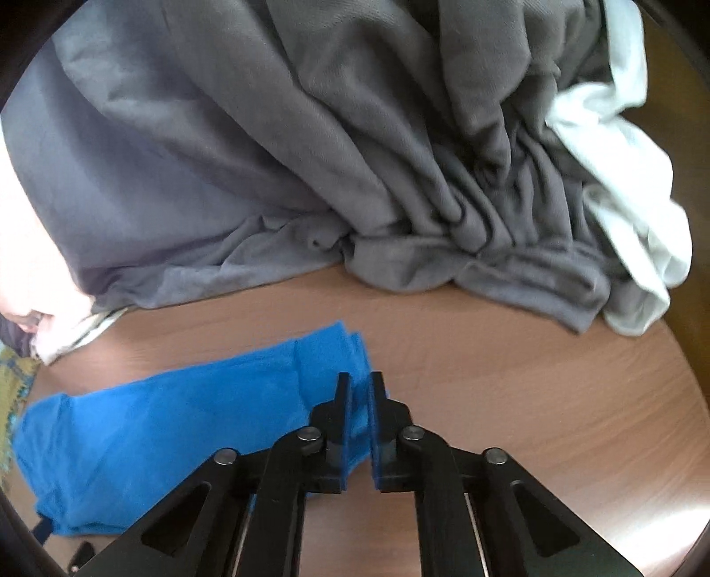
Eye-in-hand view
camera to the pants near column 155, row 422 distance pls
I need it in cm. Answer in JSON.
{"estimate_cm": 15.7}
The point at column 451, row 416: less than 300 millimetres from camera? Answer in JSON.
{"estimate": true}
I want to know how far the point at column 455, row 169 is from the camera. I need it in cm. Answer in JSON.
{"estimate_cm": 17.7}
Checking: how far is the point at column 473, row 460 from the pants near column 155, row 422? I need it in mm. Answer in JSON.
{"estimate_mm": 217}
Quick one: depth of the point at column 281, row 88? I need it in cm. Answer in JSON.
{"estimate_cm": 10.3}
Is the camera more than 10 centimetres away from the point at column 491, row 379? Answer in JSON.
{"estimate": true}
